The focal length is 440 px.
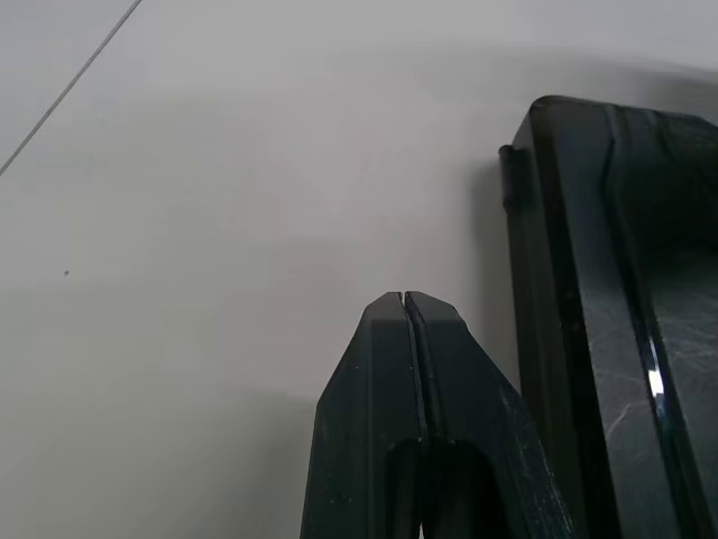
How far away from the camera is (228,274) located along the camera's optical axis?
13.8cm

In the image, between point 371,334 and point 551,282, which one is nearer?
point 371,334

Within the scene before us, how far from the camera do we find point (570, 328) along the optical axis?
11.4 cm

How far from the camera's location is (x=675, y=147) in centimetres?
15.5

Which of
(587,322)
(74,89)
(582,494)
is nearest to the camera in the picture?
(582,494)

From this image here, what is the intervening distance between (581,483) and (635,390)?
27 millimetres

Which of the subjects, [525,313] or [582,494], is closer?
[582,494]

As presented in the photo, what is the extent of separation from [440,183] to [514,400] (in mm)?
116

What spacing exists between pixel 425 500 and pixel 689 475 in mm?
71

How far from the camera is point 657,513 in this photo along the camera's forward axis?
0.09 m

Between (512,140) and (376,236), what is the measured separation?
0.08 m

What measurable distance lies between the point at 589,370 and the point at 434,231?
6.7 centimetres

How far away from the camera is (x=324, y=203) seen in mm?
155

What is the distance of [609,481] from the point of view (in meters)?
0.09

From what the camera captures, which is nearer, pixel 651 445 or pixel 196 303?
pixel 651 445

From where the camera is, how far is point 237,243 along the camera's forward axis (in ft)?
0.47

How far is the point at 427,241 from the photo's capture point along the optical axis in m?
0.15

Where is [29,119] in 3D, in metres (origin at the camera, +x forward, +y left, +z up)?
(0.165, 0.125, 0.058)

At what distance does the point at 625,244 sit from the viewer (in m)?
0.12

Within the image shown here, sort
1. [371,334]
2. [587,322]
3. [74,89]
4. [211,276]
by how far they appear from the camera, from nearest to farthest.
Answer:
[371,334], [587,322], [211,276], [74,89]

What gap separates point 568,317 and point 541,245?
0.03 m

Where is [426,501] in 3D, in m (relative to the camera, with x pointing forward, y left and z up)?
(0.062, -0.009, -0.032)

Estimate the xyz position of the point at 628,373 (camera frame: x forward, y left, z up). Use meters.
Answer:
(0.106, -0.065, -0.024)
